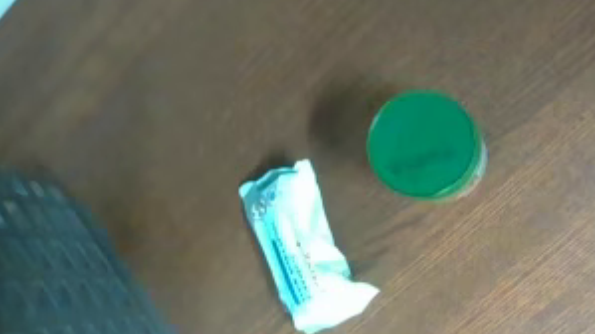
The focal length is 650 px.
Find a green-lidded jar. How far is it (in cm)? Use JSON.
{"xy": [428, 152], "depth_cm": 39.0}
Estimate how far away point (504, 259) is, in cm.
44.5
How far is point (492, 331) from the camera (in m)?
0.442
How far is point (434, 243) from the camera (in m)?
0.463
